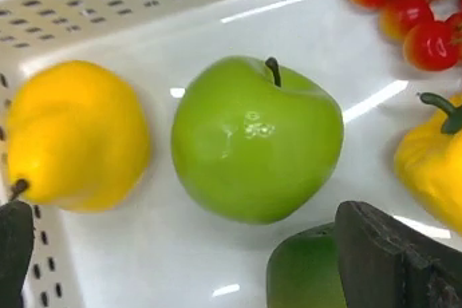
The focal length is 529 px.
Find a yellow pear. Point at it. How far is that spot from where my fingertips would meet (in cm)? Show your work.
Where the fingertips would meet: at (183, 210), depth ≈ 14.9 cm
Yellow pear: at (75, 135), depth ≈ 22.6 cm
Ahead = object depth - fingertip depth = 22.6 - 14.9 = 7.7 cm
Right of the fingertips ≈ -5.1 cm
Down from the fingertips ≈ -2.4 cm
Straight-line distance = √(ahead² + right² + down²) = √(7.7² + (-5.1)² + (-2.4)²) = 9.5 cm
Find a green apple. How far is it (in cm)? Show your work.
Location: (254, 138)
Opposite edges: (181, 99), (324, 183)
Apparent span = √((324 - 181)² + (183 - 99)²) = 166 px
Actual span ≈ 7.3 cm
Distance = focal length · actual span / apparent span = 529 · 7.3 / 166 = 23.3 cm
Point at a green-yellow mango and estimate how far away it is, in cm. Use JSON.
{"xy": [314, 298], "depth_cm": 22.0}
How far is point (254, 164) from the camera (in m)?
0.218
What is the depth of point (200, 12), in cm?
29.0
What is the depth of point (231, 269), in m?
0.292
